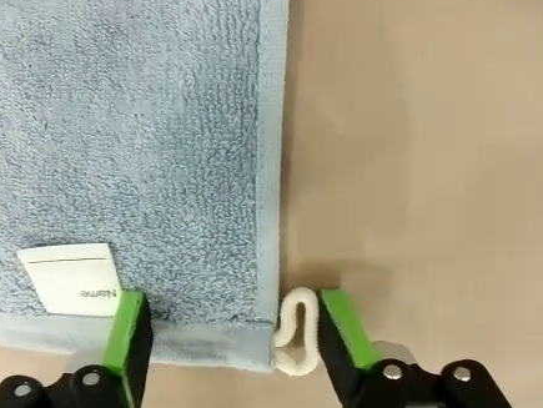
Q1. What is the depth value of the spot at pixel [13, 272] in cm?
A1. 14.3

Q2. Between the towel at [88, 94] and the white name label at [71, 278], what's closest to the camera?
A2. towel

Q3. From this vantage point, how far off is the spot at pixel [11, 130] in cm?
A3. 12.3

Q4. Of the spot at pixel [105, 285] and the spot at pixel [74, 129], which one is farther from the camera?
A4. spot at pixel [105, 285]

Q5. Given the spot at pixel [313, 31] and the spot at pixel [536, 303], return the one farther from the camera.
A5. spot at pixel [536, 303]

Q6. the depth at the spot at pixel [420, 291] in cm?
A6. 15.0

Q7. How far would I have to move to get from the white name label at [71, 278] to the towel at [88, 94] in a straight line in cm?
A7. 6.5

